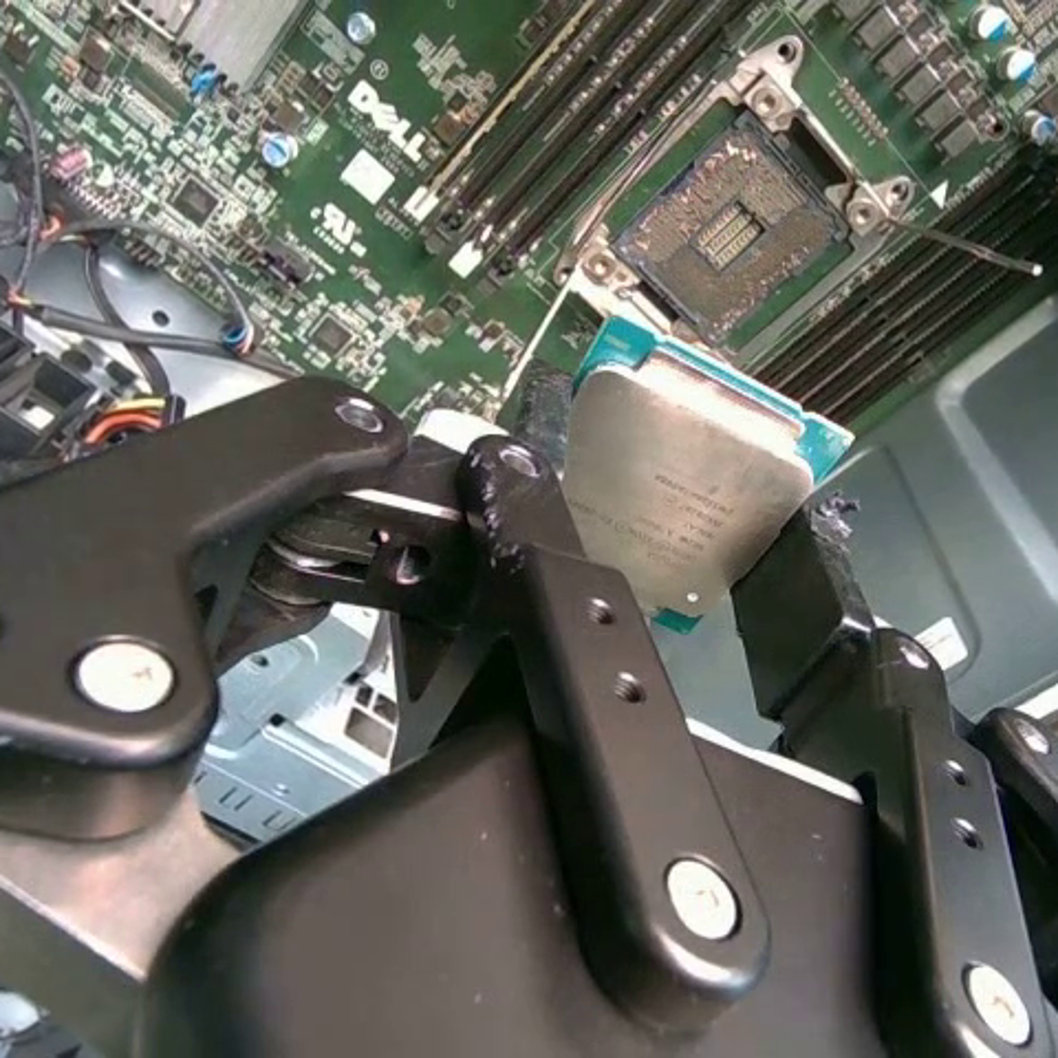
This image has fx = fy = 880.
**Question:** Let me know whether the uncovered dark square socket seen at (743, 223) exceeds 0.9 inches in width.
**Answer:** yes

**Question:** what depth is the cpu seen at (684, 499) at
**Answer:** 5.6 inches

**Question:** Estimate the true distance between the cpu seen at (684, 499) and the thin locking lever seen at (981, 250).
**Answer:** 7.8 inches

